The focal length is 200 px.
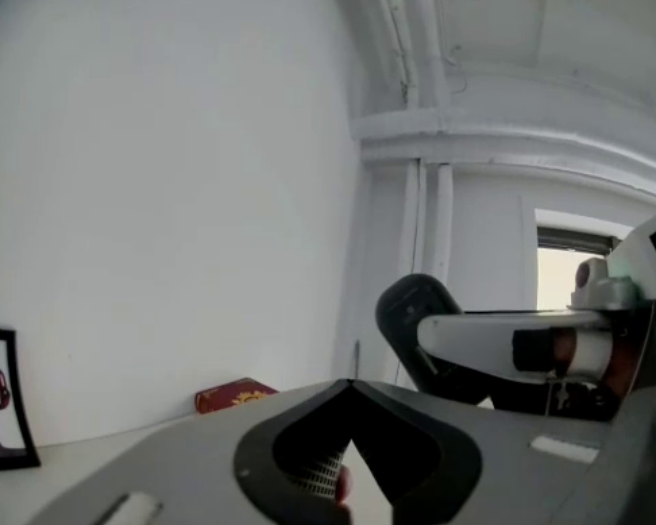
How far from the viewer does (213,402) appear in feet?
1.221

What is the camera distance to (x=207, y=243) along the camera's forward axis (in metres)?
0.449

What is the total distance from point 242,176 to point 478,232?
1338 mm

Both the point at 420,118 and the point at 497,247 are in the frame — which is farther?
the point at 497,247

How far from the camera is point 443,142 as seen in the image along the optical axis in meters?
1.023

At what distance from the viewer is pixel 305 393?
3.41 inches

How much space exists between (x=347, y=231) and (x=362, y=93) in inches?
41.01

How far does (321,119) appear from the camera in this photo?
834 millimetres

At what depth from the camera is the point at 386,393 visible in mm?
81

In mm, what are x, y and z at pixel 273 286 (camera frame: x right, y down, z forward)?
(-179, 78, 654)

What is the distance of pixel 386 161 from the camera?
1.280 metres

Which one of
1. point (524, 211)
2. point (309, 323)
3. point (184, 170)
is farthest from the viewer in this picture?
point (524, 211)

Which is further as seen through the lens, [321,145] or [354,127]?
[354,127]

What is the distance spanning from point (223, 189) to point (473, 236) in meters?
1.354

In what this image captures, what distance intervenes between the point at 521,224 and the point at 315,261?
1355 millimetres

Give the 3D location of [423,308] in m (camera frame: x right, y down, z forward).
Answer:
(0.065, 0.031, 0.128)

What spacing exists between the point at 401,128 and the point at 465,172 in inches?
24.28

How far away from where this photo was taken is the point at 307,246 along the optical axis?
0.812m

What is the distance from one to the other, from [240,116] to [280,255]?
43.0 cm

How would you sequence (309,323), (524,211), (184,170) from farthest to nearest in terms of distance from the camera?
(524,211)
(309,323)
(184,170)

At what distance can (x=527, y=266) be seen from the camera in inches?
37.16

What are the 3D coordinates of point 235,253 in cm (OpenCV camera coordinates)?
(-24.4, -2.7, 52.2)

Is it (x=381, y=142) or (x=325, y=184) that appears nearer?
(x=325, y=184)
